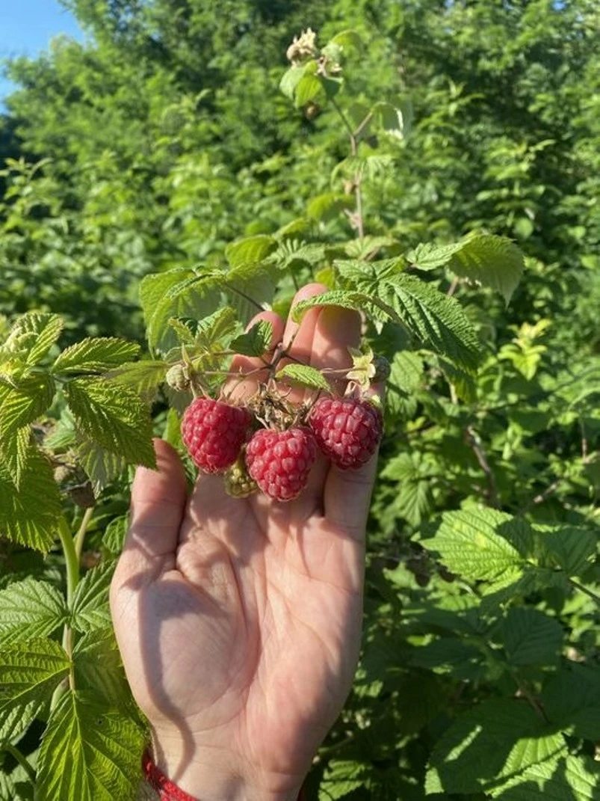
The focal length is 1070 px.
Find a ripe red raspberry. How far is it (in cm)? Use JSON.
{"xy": [347, 430], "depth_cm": 31.8}
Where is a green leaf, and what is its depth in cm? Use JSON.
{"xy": [416, 309], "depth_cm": 33.5}
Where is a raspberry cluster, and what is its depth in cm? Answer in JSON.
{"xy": [279, 443], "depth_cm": 31.8}
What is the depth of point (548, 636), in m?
0.388
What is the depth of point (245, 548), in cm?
35.3
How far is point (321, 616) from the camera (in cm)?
34.0
